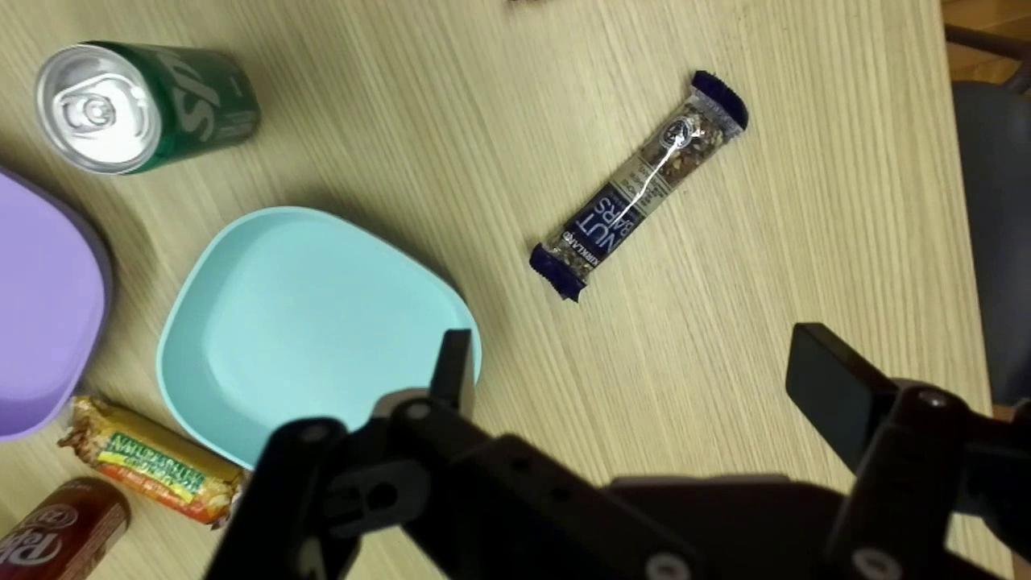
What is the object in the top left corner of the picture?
It is a green soda can with a silver top.
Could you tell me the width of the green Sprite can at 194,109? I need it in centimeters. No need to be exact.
6 cm.
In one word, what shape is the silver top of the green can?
Round
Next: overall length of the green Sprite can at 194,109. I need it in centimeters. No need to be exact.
11 cm.
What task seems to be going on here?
A gripper seems to be about to pick up or sort snacks and drinks on a table.
